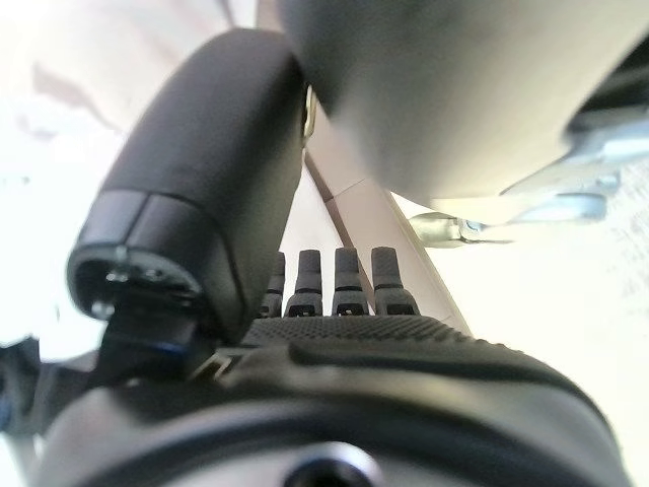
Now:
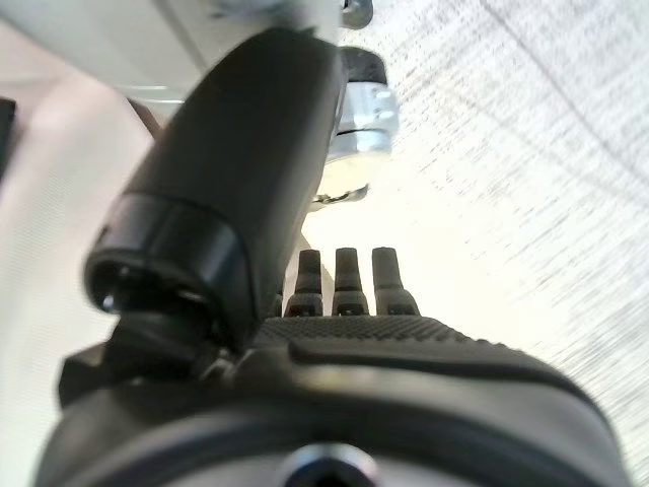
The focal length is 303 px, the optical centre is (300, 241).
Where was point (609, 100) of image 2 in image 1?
out of view
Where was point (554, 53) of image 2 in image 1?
out of view
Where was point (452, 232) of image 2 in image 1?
[612, 294]
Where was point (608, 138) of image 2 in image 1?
out of view
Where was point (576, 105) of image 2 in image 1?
out of view
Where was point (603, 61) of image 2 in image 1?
out of view
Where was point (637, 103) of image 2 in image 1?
out of view
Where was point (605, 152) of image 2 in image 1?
out of view
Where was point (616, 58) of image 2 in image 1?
out of view
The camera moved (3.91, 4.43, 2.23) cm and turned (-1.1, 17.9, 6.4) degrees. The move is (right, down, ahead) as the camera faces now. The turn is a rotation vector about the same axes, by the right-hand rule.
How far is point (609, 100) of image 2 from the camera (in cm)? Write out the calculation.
In image 1: out of view, so can't triangulate
Estimated depth ≈ 52.8 cm
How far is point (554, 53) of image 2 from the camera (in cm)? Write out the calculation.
In image 1: out of view, so can't triangulate
Estimated depth ≈ 53.6 cm
